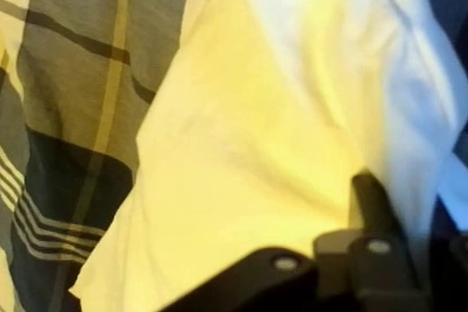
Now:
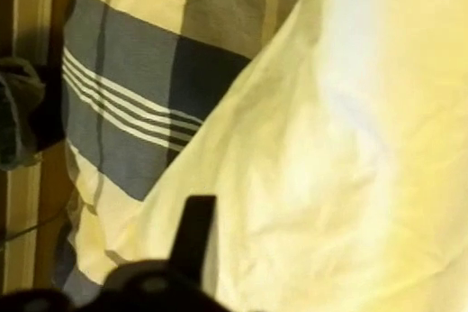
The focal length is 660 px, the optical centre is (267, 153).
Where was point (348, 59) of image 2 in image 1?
out of view
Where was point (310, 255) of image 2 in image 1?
out of view
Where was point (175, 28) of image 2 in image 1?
out of view
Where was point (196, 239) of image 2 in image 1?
on the gripper
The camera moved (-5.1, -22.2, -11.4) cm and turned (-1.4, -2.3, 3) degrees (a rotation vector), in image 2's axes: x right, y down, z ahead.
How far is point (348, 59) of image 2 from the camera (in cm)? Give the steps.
Match in image 1: out of view, so can't triangulate
Depth by eye ≈ 32.4 cm
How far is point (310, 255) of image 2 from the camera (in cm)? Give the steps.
Match in image 1: out of view, so can't triangulate
Depth by eye ≈ 38.0 cm
